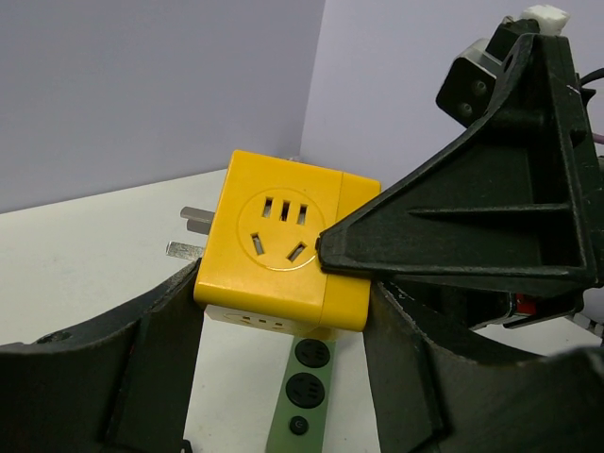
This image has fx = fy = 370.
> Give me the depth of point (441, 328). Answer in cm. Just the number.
8.4
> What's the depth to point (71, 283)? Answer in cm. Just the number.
44.0
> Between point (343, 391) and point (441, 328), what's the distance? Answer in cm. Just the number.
33.1
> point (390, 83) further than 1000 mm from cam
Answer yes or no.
No
